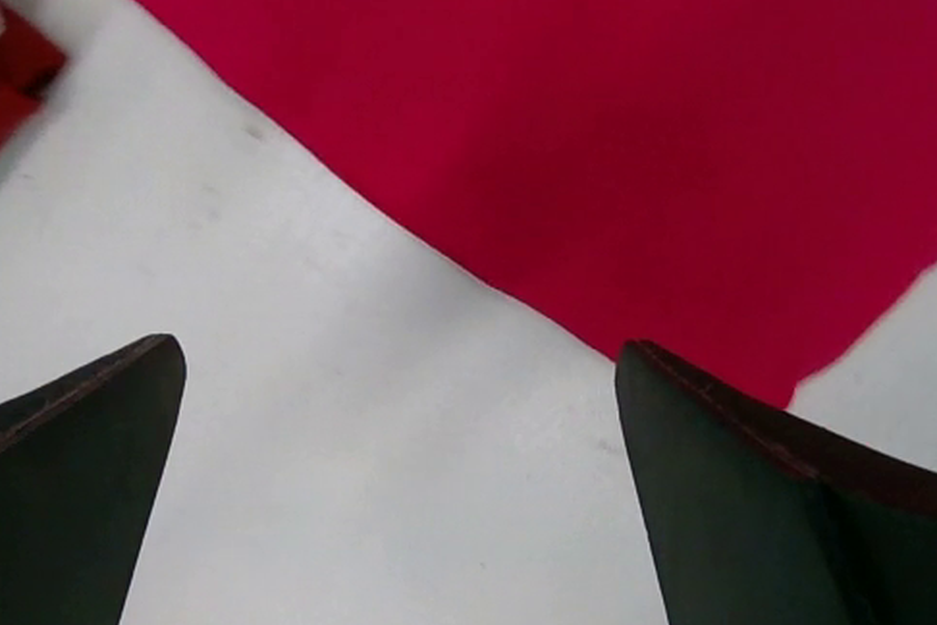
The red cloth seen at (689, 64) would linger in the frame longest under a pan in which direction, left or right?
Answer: right
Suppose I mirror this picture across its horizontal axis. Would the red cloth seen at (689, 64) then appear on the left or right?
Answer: right
